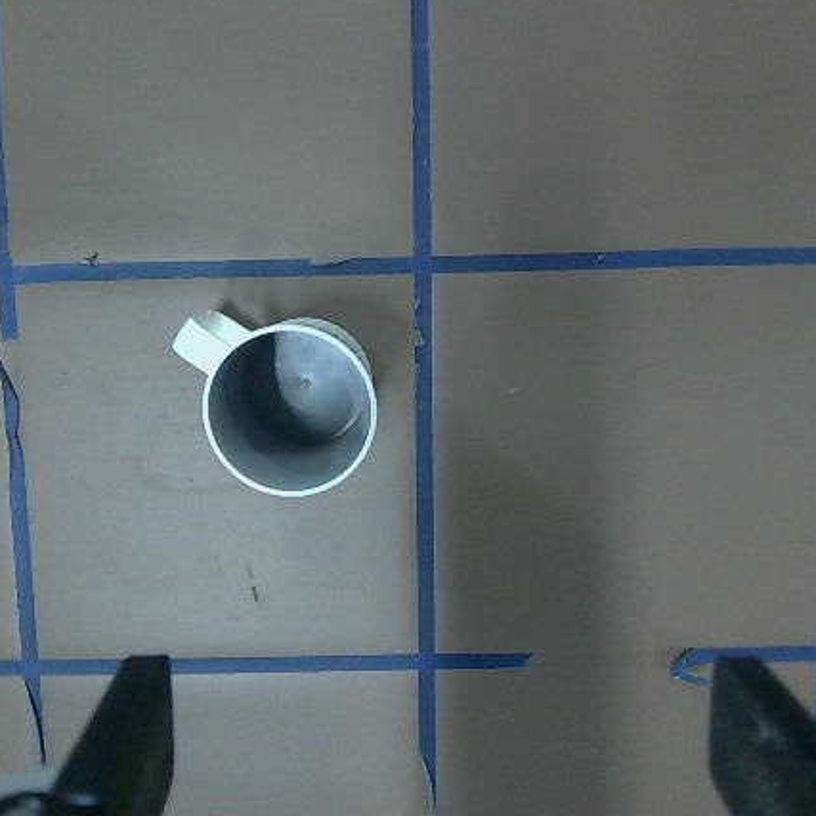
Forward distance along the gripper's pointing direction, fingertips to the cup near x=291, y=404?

Approximately 36 cm.

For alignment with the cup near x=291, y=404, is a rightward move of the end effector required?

Nope.

